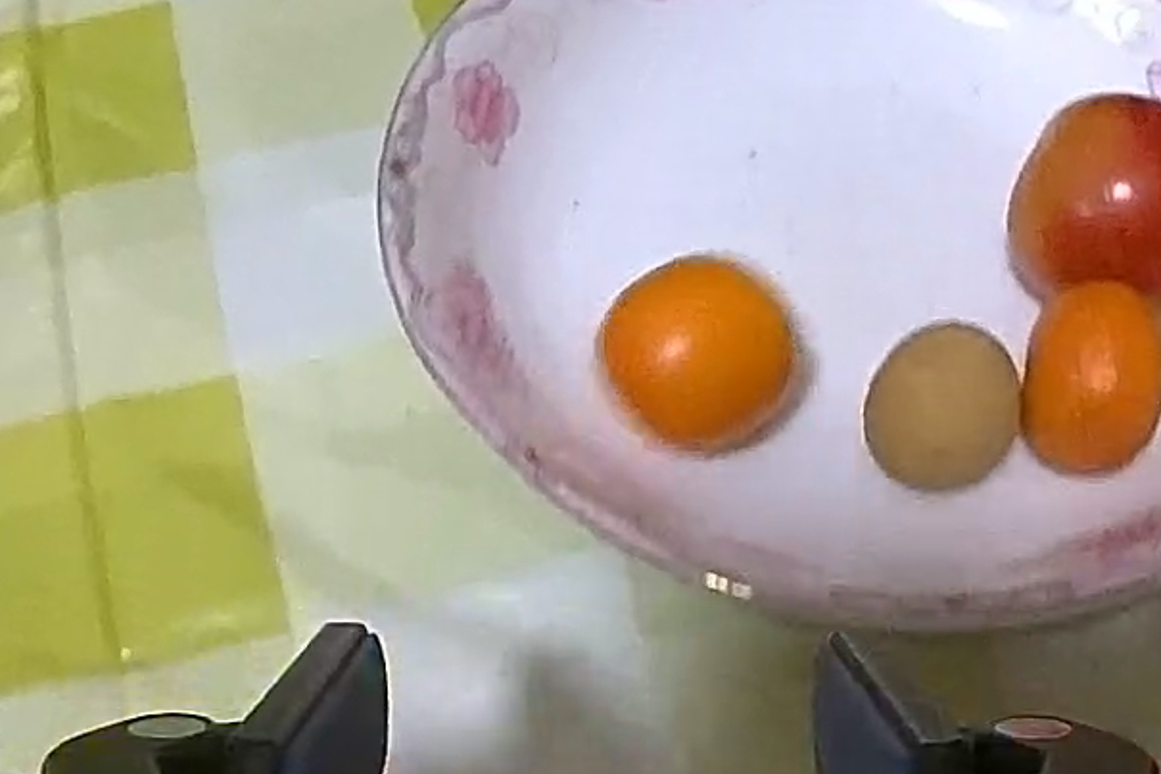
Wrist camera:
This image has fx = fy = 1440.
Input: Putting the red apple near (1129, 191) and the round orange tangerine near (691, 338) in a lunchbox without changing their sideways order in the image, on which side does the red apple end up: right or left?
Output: Right
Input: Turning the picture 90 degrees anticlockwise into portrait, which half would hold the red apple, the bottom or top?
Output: Top
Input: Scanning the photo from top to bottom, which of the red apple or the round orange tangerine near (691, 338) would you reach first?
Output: The red apple
